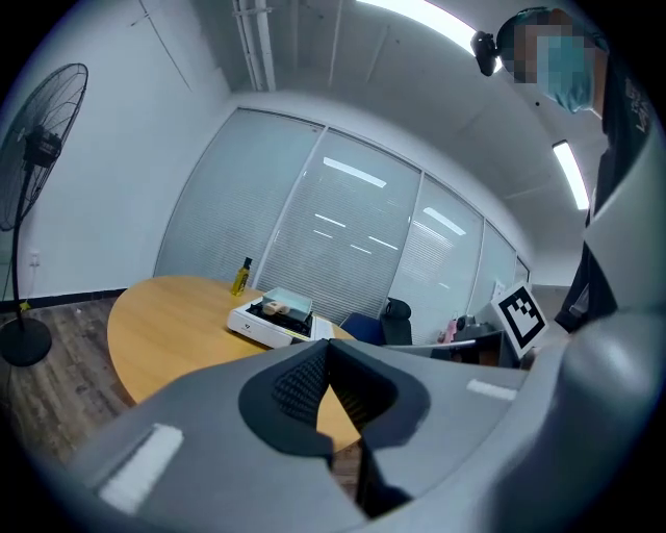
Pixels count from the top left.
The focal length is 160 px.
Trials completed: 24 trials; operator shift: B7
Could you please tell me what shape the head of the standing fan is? The fan's head is round.
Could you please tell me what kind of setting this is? An indoor office-like room
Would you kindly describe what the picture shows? A fisheye view over a gripper shows a wooden table with a white appliance and a yellow bottle on it, a black standing fan to the left, glass panels with blinds behind, and a person wearing a face mask at the upper right.
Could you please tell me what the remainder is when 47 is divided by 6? The remainder is 5.
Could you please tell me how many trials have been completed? 24 trials
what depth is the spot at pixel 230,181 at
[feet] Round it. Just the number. 4
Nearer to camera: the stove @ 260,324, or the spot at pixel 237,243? stove @ 260,324
